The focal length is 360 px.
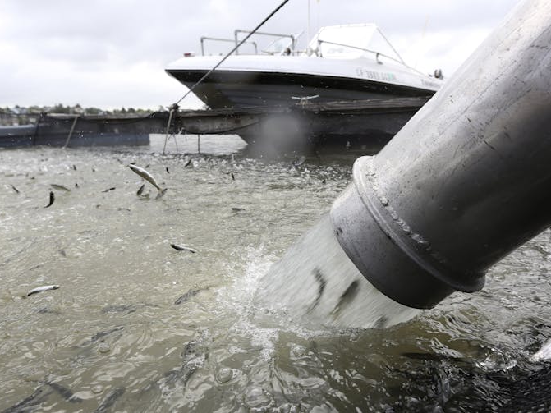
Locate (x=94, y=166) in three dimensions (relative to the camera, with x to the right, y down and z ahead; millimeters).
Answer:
(-4089, -913, 8121)

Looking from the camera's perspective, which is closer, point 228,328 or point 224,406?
point 224,406

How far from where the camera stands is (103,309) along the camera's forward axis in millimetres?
2165

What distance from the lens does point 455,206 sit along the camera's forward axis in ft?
3.59

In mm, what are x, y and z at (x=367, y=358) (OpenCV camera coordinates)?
(439, 724, 1712)

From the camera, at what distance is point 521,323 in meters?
1.98

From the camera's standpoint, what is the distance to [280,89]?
9687 millimetres

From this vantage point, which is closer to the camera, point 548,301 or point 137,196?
point 548,301

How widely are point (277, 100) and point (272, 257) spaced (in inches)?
304

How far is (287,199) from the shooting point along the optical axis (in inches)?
192

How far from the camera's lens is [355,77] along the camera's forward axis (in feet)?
31.4

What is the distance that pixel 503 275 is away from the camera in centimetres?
255

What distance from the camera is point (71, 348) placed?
5.89 feet

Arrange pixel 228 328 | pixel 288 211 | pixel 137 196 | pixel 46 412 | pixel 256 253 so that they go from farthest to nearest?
pixel 137 196, pixel 288 211, pixel 256 253, pixel 228 328, pixel 46 412

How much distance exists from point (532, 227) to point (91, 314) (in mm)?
2190

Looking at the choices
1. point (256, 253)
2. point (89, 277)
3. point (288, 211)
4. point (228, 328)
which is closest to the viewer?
point (228, 328)

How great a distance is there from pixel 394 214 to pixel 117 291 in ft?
6.36

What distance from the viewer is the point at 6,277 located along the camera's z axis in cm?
260

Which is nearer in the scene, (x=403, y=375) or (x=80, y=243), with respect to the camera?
(x=403, y=375)

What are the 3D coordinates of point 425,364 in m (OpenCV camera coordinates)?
(0.70, 0.74, 1.67)

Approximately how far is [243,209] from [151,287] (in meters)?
2.02

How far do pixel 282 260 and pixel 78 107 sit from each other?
18.4m

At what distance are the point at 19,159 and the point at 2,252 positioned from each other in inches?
299
